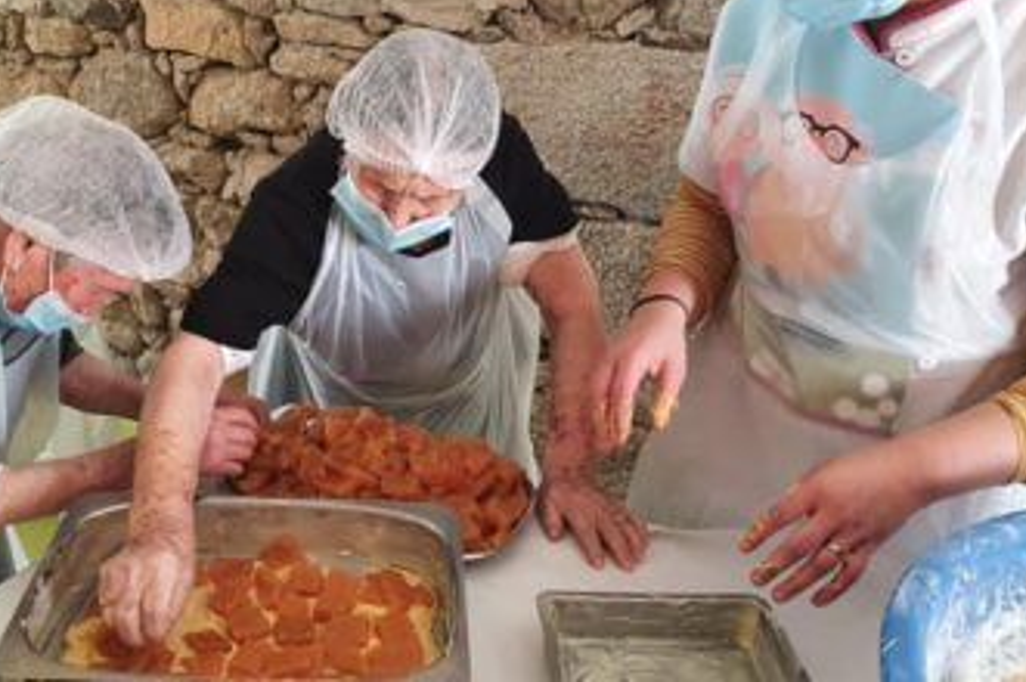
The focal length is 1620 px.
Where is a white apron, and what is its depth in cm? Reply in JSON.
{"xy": [841, 277], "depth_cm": 167.3}
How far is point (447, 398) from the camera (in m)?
2.182
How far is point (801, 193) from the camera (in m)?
1.686
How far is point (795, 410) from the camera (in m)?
1.796
